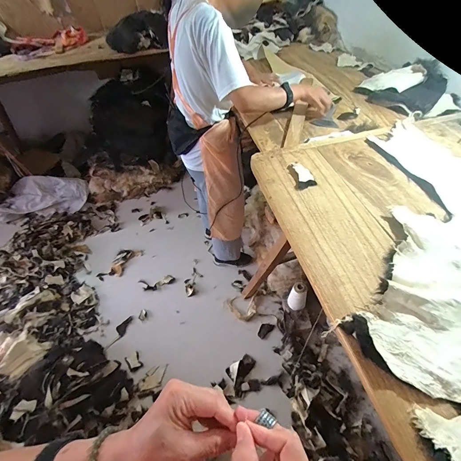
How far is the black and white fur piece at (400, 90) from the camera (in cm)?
104.6
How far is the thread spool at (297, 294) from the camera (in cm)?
140.4
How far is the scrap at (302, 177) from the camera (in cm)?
73.7
